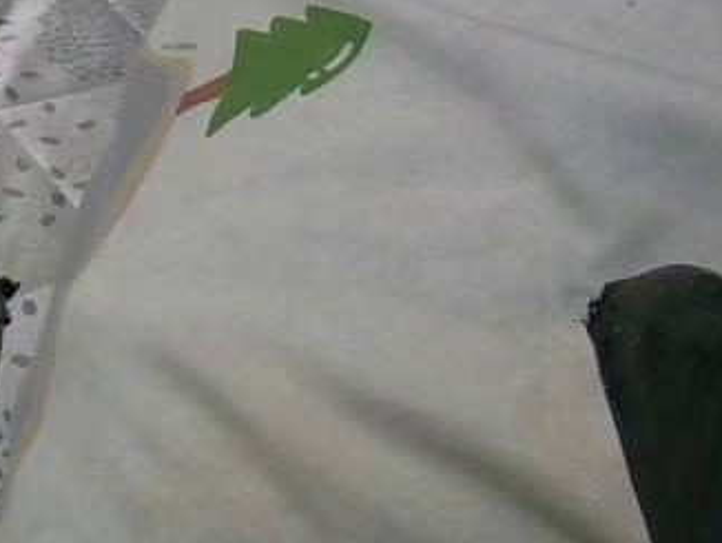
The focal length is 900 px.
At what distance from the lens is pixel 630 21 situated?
0.194m

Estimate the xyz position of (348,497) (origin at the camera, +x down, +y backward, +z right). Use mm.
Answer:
(40, -162, -3)

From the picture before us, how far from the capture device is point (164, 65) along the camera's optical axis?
0.277 metres

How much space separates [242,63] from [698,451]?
17.4cm

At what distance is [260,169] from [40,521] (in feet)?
0.296

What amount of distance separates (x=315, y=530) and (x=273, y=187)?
75mm

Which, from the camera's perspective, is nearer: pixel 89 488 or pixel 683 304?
pixel 683 304

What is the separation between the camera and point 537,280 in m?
0.168

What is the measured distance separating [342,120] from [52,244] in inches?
6.84

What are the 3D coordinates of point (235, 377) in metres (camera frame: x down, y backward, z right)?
(0.021, -0.176, -0.025)

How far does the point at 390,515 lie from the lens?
15.9 cm

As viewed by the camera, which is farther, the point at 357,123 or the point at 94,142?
the point at 94,142

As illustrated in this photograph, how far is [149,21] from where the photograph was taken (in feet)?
1.498

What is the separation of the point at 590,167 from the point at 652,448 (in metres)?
0.087

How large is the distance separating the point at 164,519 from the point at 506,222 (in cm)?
8.6

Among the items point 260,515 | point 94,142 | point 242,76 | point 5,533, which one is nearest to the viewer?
point 260,515

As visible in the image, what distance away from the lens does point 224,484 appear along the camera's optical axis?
169mm

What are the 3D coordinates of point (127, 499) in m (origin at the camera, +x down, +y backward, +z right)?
(0.045, -0.175, -0.046)

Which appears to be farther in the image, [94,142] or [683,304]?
[94,142]

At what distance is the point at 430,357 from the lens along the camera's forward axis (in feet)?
0.547

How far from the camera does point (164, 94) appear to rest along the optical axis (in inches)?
10.16

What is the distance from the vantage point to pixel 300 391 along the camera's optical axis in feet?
0.558

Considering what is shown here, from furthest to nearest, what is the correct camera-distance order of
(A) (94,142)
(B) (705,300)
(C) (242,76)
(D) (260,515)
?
(A) (94,142) > (C) (242,76) > (D) (260,515) > (B) (705,300)
